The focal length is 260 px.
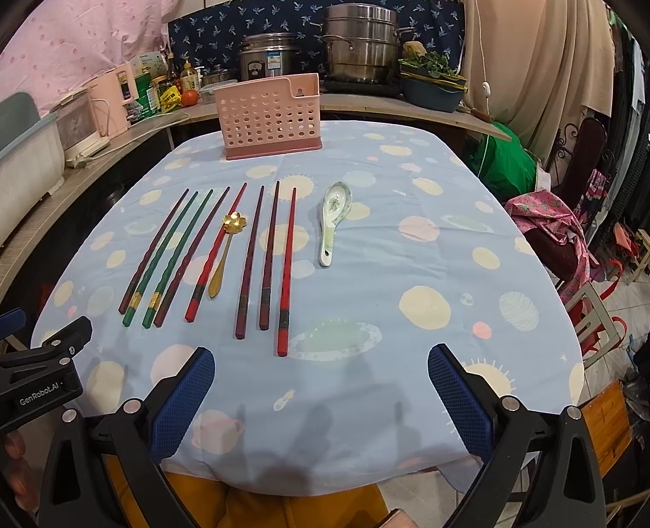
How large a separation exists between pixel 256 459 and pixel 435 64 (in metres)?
0.953

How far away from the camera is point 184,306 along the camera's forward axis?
22.1cm

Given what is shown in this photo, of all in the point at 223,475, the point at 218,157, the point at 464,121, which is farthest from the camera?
the point at 464,121

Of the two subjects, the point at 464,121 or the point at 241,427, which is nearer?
the point at 241,427

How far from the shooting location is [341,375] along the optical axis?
17.8cm

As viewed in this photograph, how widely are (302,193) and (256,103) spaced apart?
20.6cm

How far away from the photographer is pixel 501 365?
17.1 cm

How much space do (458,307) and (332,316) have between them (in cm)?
11.5

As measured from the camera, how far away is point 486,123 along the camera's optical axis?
723 mm

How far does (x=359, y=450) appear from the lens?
0.140 meters

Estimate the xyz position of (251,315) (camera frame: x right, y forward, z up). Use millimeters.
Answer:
(-63, 216, -43)

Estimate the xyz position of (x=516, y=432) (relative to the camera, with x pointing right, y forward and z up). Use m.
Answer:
(0.055, 0.048, -0.047)

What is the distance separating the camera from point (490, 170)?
80.7 cm

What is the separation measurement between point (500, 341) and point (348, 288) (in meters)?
0.149

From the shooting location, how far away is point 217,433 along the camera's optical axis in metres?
0.144

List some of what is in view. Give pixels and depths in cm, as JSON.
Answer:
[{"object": "holder", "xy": [271, 118], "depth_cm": 40.9}]

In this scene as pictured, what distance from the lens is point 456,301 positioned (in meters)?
0.220

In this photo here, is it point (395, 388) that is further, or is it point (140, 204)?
point (140, 204)
